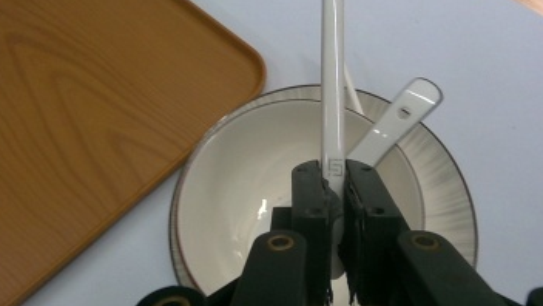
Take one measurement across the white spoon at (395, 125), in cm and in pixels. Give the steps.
Real size: about 1.5 cm
Edge pixels: (382, 113), (404, 134)
Size in pixels = sqrt((404 - 382)^2 + (134 - 113)^2) = 30 px
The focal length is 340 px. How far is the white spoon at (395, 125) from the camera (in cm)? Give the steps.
Depth = focal length * real size / size in pixels = 340 * 1.5 / 30 = 17.0 cm
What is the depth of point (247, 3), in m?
0.310
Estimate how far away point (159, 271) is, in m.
0.212
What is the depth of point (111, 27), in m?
0.289
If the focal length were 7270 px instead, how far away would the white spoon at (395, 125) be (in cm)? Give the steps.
Depth = focal length * real size / size in pixels = 7270 * 1.5 / 30 = 363.5 cm
